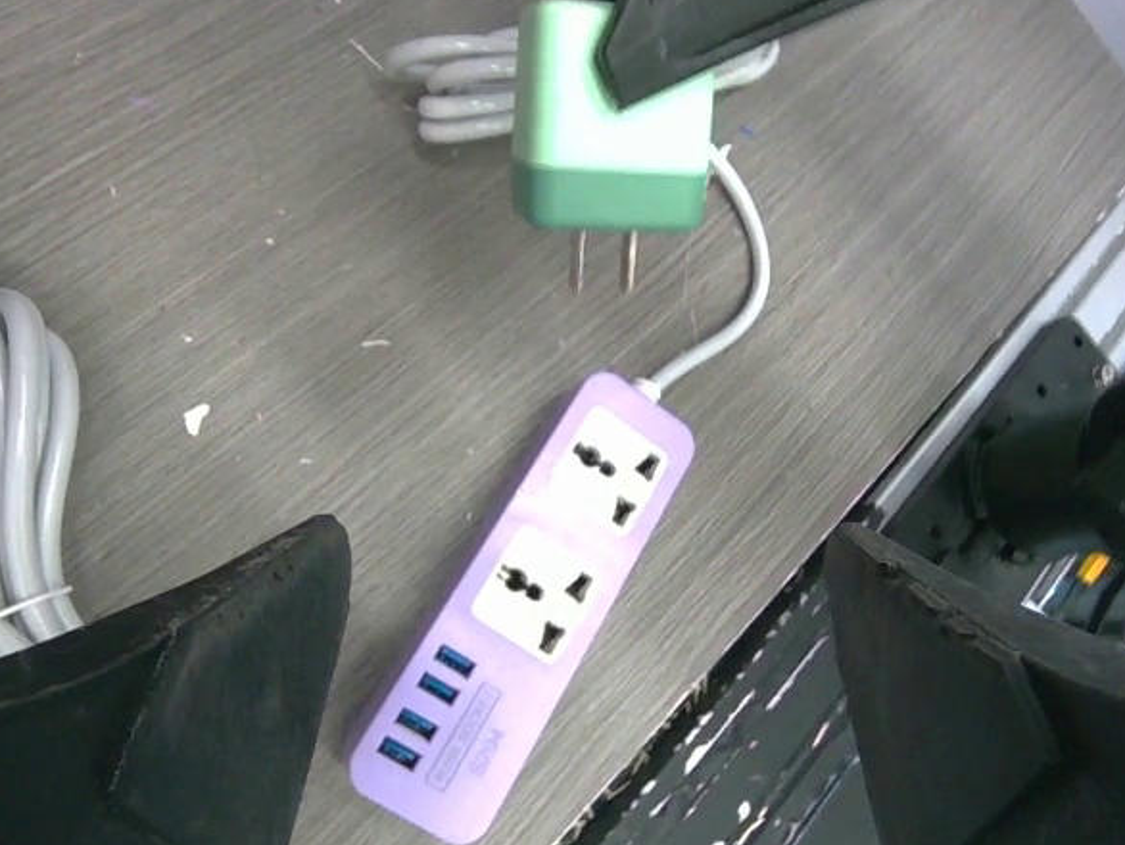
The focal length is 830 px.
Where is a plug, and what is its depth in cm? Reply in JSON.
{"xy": [613, 166], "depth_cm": 17.6}
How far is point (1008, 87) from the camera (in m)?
0.442
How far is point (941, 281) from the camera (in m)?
0.401
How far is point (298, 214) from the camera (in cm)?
29.6
